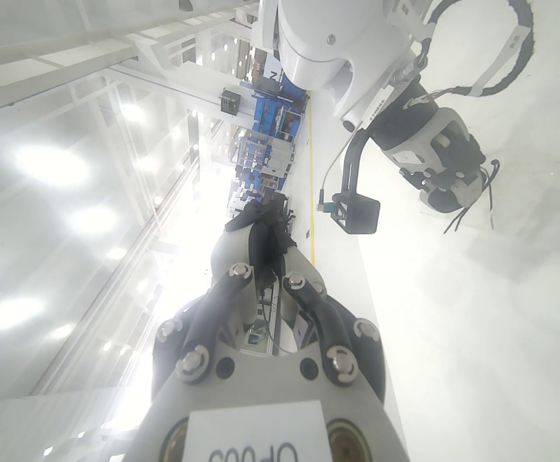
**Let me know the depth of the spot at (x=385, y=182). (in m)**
Somewhere near 0.486 meters.

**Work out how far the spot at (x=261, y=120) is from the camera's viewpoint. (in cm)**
That's 483.0 centimeters.

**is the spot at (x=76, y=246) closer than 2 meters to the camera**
No

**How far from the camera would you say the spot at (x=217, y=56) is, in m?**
Roughly 6.036 meters.

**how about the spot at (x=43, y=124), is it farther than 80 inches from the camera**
Yes

